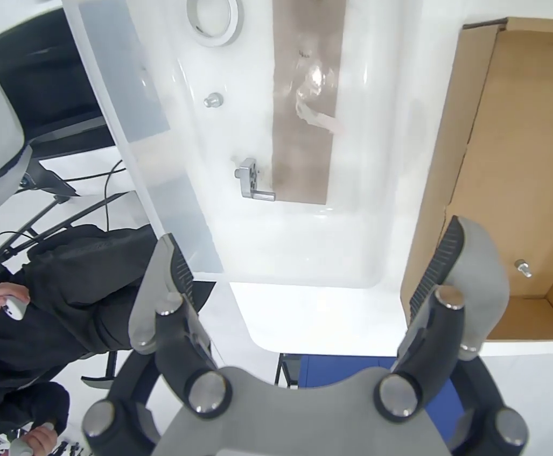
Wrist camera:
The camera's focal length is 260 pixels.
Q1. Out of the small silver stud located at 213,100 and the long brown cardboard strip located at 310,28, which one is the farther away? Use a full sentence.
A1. Comparing the small silver stud located at 213,100 with the long brown cardboard strip located at 310,28, the object at greater depth is the small silver stud.

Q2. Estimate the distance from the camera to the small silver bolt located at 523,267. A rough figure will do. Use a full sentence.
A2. The small silver bolt located at 523,267 is at a depth of 28 cm.

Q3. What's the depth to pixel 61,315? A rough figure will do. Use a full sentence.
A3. In this image, the depth of pixel 61,315 is roughly 80 cm.

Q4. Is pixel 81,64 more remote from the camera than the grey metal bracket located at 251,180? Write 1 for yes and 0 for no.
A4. 1

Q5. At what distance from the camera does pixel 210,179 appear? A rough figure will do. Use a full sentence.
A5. From where the picture was taken, pixel 210,179 is about 30 cm away.

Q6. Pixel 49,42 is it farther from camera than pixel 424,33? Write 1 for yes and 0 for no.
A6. 1

